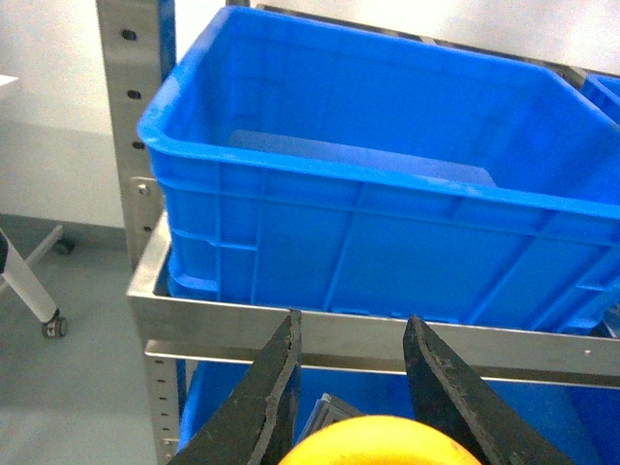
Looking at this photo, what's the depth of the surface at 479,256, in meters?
0.300
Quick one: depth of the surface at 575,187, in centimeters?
44.0
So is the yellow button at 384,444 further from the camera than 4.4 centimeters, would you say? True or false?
True.
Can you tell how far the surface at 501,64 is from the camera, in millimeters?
502
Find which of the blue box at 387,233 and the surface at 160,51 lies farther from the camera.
surface at 160,51
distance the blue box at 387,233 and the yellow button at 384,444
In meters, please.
0.225
